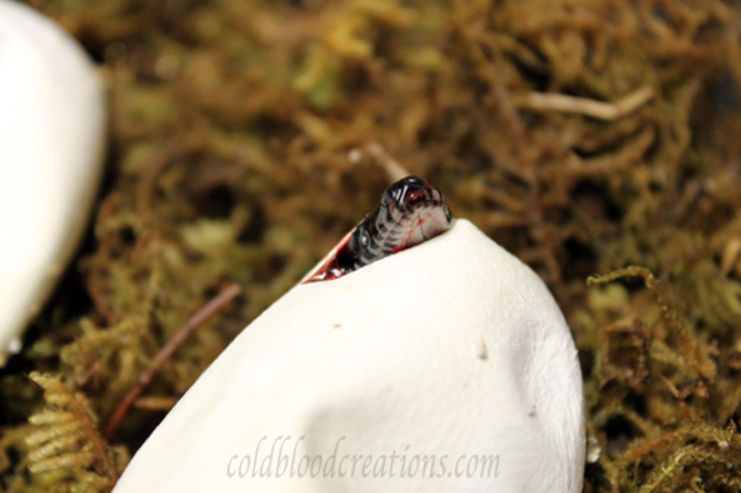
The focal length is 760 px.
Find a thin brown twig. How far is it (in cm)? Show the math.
Pixel: (169, 351)
Opposite edges: (105, 437), (231, 284)
Apparent size = sqrt((231 - 105)**2 + (437 - 284)**2) = 198 px
Physical size ~ 1.4 cm
Distance = focal length * physical size / apparent size = 760 * 1.4 / 198 = 5.4 cm
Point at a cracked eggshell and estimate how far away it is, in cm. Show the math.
Pixel: (386, 384)
Opposite edges: (132, 459), (572, 344)
Apparent size = sqrt((572 - 132)**2 + (459 - 344)**2) = 455 px
Physical size ~ 2.3 cm
Distance = focal length * physical size / apparent size = 760 * 2.3 / 455 = 3.8 cm
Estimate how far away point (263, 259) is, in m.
0.07
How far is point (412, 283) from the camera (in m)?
0.04
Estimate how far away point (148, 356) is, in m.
0.06
